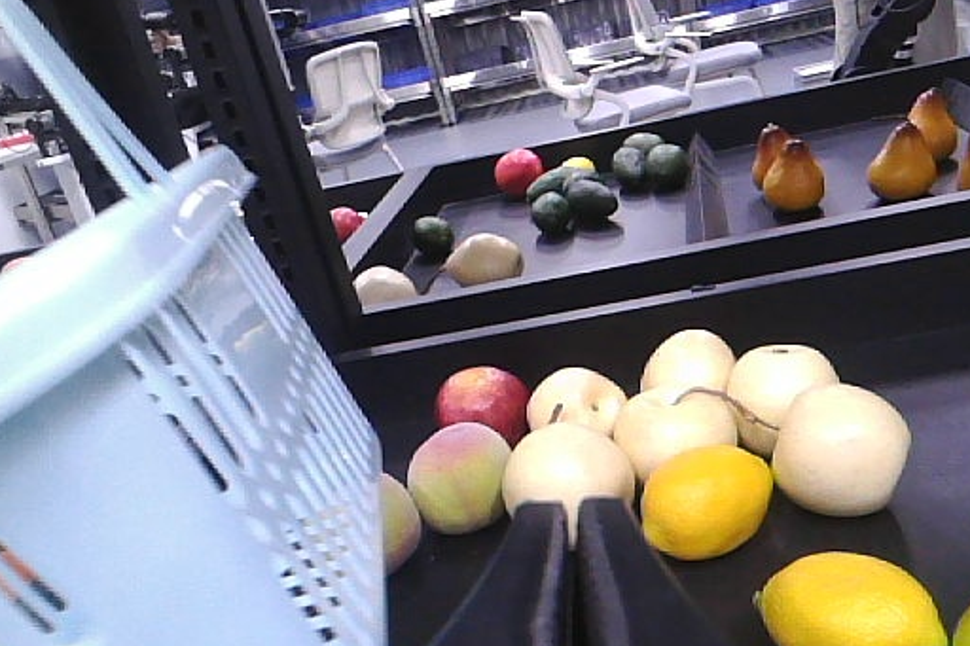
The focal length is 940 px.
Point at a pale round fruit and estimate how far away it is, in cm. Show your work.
Location: (844, 440)
Edge pixels: (820, 512), (861, 389)
Apparent size = √((861 − 820)² + (512 − 389)²) = 130 px
Real size ≈ 7.9 cm
Distance from the camera = focal length × real size / apparent size = 940 × 7.9 / 130 = 57.1 cm
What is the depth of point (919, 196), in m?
1.115
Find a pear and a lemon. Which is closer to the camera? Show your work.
Pear: pixel (902, 173), depth ≈ 109.9 cm
Lemon: pixel (840, 610), depth ≈ 43.6 cm
Compare the depths: 43.6 < 109.9
Closer to the camera: lemon
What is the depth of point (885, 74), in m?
1.493
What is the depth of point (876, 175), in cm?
111.9
